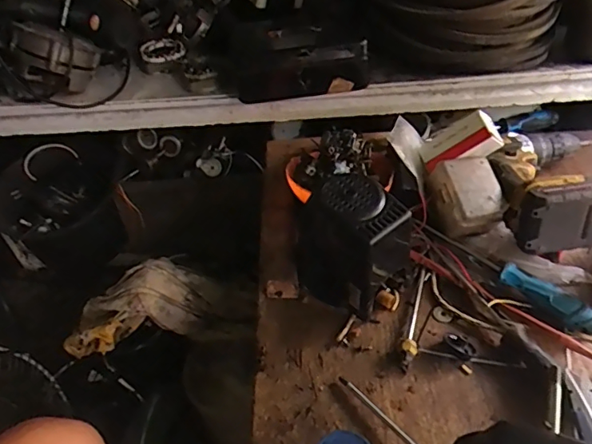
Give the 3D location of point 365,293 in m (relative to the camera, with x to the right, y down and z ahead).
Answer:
(0.077, 0.079, 0.563)

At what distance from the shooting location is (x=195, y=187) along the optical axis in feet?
3.143

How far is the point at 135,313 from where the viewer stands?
0.685m

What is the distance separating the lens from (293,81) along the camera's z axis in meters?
0.738

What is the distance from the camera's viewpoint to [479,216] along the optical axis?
62.0 centimetres

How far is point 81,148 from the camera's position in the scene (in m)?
0.994

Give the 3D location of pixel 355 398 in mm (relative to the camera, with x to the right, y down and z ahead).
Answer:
(60, 181, 517)

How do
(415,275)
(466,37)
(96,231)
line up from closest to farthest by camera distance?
(415,275) → (466,37) → (96,231)

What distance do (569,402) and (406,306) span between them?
7.44 inches

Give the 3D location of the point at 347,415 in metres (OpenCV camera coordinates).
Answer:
(0.052, 0.195, 0.509)

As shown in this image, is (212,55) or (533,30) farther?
(212,55)

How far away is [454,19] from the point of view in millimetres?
710

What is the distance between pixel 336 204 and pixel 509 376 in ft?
0.821

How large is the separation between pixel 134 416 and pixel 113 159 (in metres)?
0.500

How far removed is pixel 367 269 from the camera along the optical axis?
542 mm

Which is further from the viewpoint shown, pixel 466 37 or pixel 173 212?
pixel 173 212

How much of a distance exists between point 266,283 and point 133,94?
426mm

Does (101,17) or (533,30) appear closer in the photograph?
(533,30)

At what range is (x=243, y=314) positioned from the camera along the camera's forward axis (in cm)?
78.9

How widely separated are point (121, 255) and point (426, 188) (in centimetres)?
65.1

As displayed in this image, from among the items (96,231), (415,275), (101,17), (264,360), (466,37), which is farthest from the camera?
(96,231)

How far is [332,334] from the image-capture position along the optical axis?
0.578 meters

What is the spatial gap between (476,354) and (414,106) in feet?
1.369
